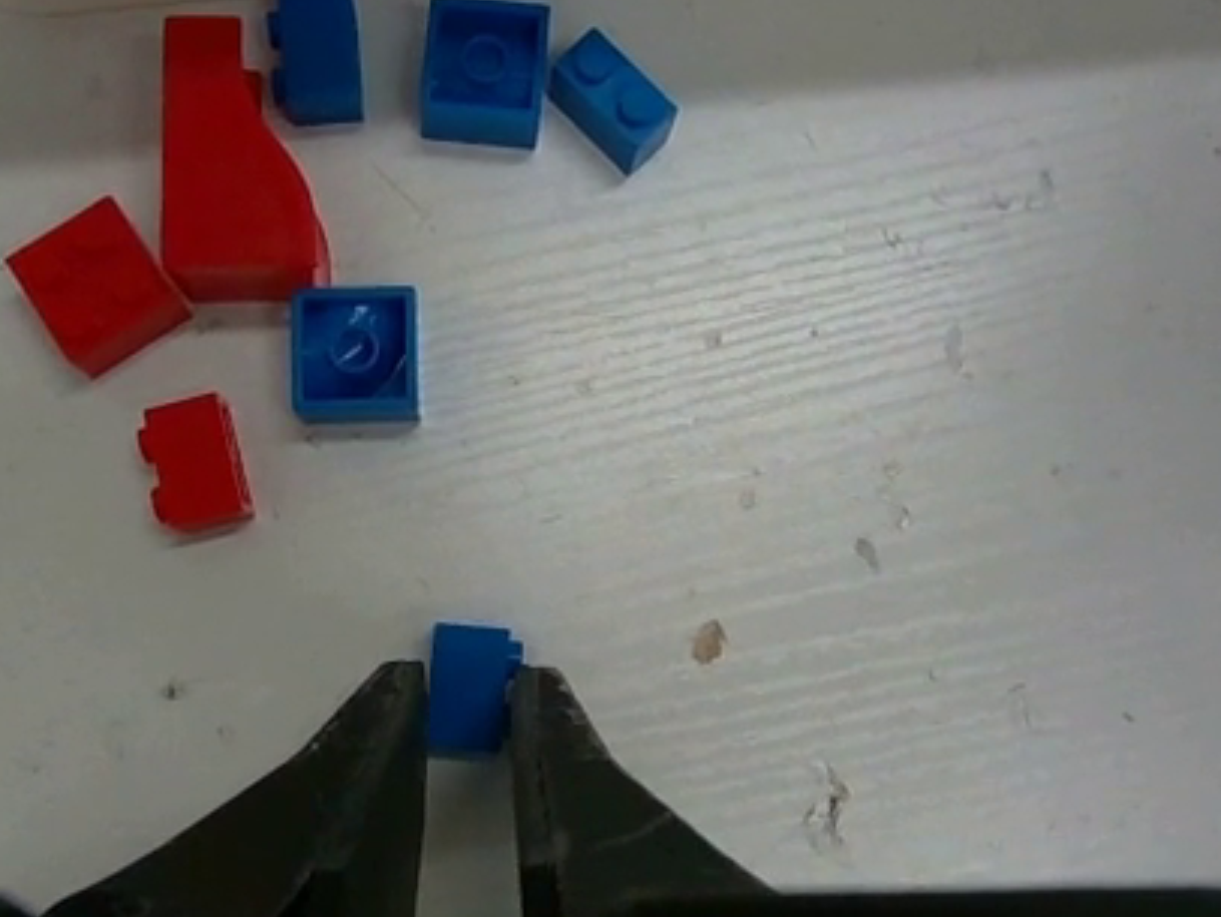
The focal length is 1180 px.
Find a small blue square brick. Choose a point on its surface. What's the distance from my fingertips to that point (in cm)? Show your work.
Where the fingertips would meet: at (487, 692), depth ≈ 14.9 cm
Small blue square brick: at (476, 659), depth ≈ 15.1 cm
Forward = object depth - fingertip depth = 15.1 - 14.9 = 0.2 cm
Right of the fingertips ≈ -0.1 cm
Down from the fingertips ≈ -0.4 cm
Distance = √(forward² + right² + down²) = √(0.2² + (-0.1)² + (-0.4)²) = 0.5 cm
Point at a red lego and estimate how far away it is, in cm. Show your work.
Position in the image: (88, 275)
Edge pixels: (57, 228), (137, 348)
Size in pixels = √((137 - 57)² + (348 - 228)²) = 144 px
True size ≈ 1.7 cm
Depth = focal length × true size / size in pixels = 1180 × 1.7 / 144 = 13.9 cm
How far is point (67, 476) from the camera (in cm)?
15.4
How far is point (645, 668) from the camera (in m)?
0.15
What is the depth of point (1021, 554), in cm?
15.8
